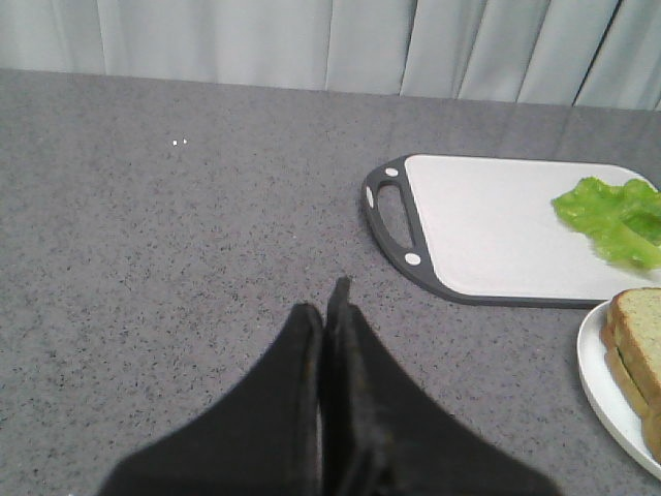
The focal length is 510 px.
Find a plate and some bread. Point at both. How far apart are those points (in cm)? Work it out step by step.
Plate: at (621, 421), depth ≈ 36.6 cm
Bread: at (630, 335), depth ≈ 38.2 cm
Gap in the image plane ≈ 6.0 cm
Depth gap = 38.2 - 36.6 = 1.6 cm
Total distance = √(gap in the image plane² + depth gap²) = √(6.0² + 1.6²) = 6.2 cm
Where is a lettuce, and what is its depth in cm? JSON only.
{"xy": [618, 216], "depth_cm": 52.6}
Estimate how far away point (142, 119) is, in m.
0.644
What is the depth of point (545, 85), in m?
0.780
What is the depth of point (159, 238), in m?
0.474
